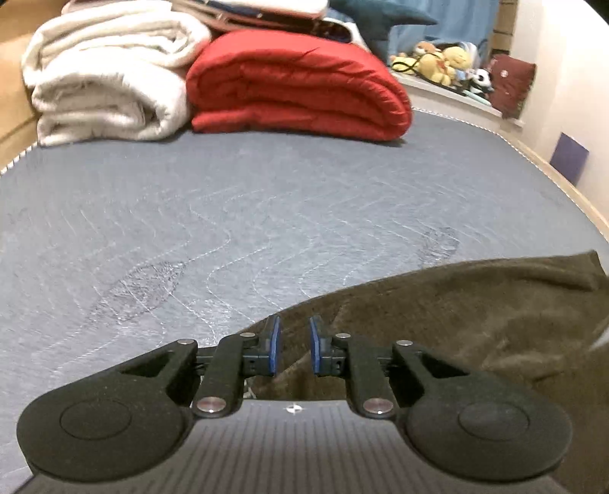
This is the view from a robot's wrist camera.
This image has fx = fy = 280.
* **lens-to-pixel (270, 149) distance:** 60.4 centimeters.
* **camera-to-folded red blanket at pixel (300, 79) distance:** 55.5 centimeters.
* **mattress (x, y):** (267, 213)
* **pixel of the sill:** (458, 97)
